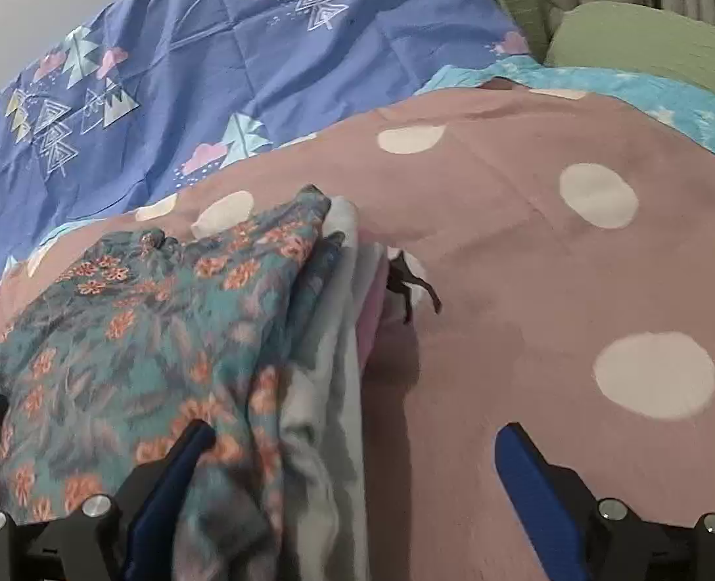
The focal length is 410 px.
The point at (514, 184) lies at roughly 0.312m from the camera.
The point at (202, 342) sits 0.124m from the camera.
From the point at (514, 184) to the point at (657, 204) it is 0.130m.
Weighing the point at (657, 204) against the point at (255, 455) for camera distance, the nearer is the point at (255, 455).
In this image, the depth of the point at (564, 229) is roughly 0.269m.
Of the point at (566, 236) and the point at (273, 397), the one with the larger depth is the point at (566, 236).
